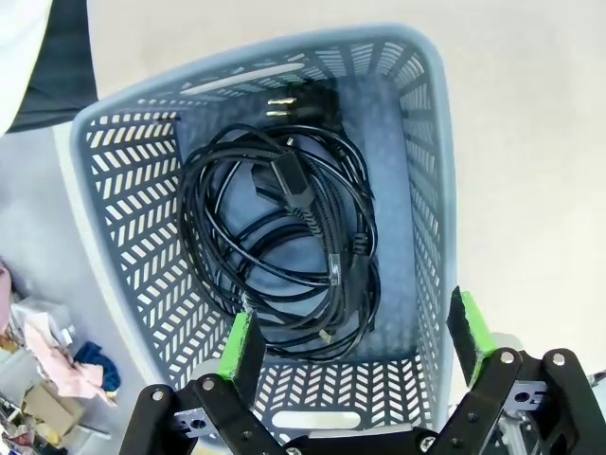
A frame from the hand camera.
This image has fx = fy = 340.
- distance camera to the spot at (211, 21): 256 mm
- estimated depth of the spot at (137, 99): 175 mm
- the spot at (505, 185) depth: 263 mm
- sensor-to-spot at (220, 418) distance: 80 mm
- farther from camera (the spot at (559, 339) vs the spot at (401, 114)): The spot at (559, 339)
- the spot at (401, 114) → the spot at (559, 339) length: 310 mm
- camera range to the spot at (482, 226): 280 mm
